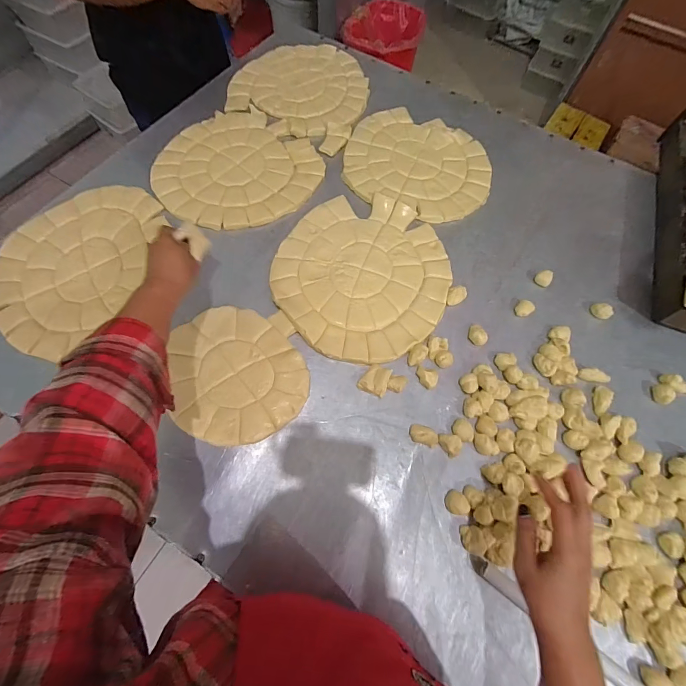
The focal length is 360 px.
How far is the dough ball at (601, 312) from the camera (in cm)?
63.1
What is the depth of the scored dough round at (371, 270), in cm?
63.5
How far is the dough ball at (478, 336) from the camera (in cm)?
59.8
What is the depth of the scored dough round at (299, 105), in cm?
84.5
